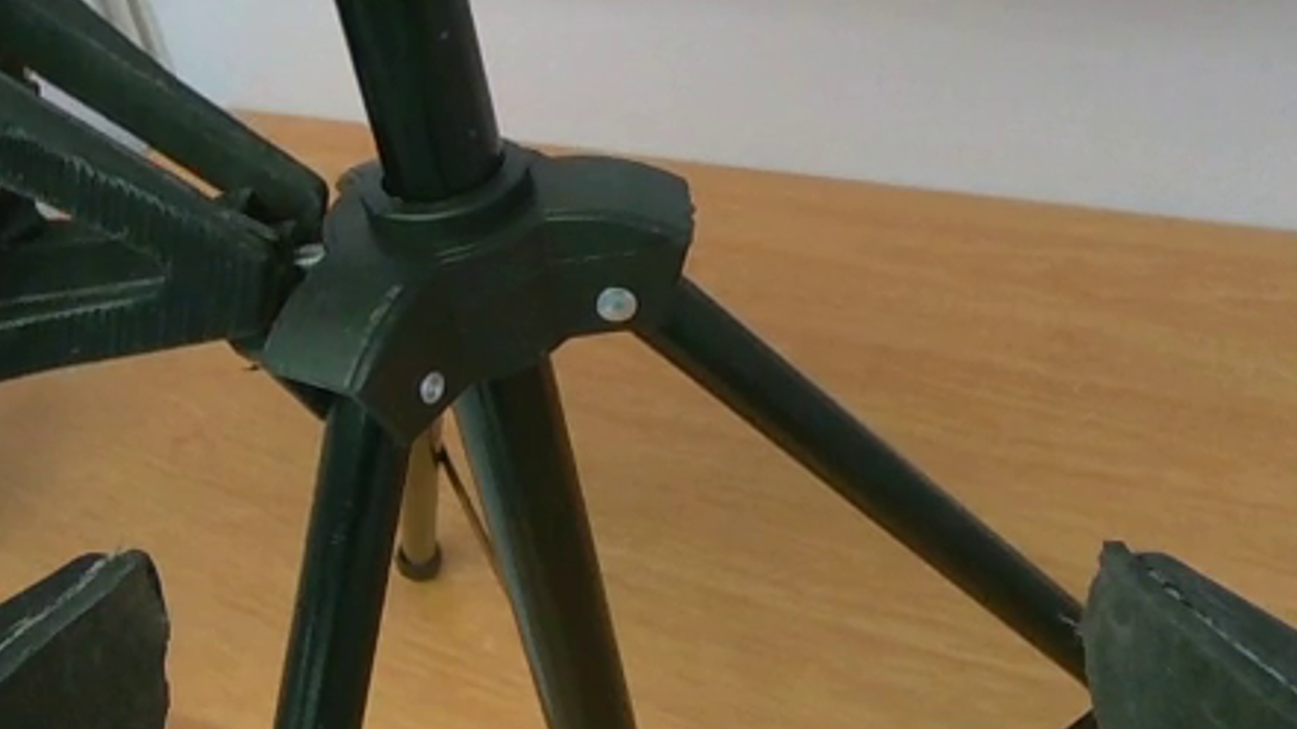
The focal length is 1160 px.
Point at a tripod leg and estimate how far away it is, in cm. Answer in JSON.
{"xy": [516, 433], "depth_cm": 18.7}
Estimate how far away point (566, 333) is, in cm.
17.6
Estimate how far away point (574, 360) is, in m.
0.585
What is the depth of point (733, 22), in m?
0.685
